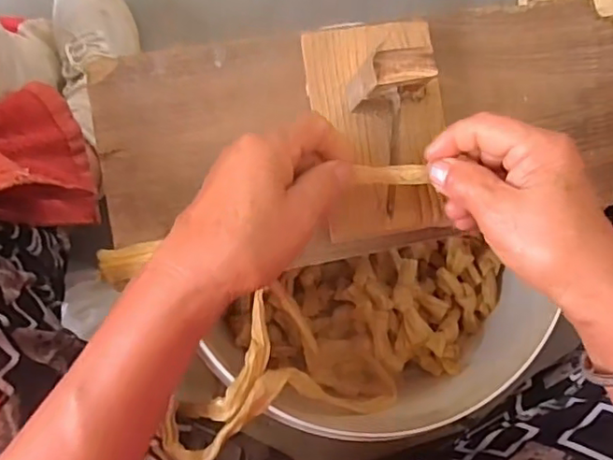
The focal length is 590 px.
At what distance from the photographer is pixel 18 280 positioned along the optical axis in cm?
38.9

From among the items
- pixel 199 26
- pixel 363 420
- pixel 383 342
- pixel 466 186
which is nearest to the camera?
pixel 466 186

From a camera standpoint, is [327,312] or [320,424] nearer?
[320,424]

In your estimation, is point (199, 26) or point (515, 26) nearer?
point (515, 26)

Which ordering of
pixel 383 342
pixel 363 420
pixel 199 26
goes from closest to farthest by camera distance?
pixel 363 420 < pixel 383 342 < pixel 199 26

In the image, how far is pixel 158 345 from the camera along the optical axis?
27.9 cm

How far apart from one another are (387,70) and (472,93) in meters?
0.15

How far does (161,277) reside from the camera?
0.943ft

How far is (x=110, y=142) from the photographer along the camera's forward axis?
41.1 centimetres

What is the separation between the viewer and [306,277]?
0.54 metres

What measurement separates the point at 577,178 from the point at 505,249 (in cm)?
5.2

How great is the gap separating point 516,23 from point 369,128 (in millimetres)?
145

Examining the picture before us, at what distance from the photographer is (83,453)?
271 mm

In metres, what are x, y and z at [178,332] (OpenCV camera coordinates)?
(-0.059, 0.048, 0.282)

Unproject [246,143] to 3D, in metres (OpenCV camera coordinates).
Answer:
(-0.030, -0.044, 0.303)

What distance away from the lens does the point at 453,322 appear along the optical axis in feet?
1.73

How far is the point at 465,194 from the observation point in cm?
32.1

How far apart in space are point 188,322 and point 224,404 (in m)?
0.14

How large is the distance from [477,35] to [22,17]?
55.6 cm

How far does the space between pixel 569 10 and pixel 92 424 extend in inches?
16.50

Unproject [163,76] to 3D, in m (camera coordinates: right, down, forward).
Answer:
(-0.098, -0.106, 0.418)

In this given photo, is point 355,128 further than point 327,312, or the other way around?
point 327,312

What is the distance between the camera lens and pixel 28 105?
1.678 feet
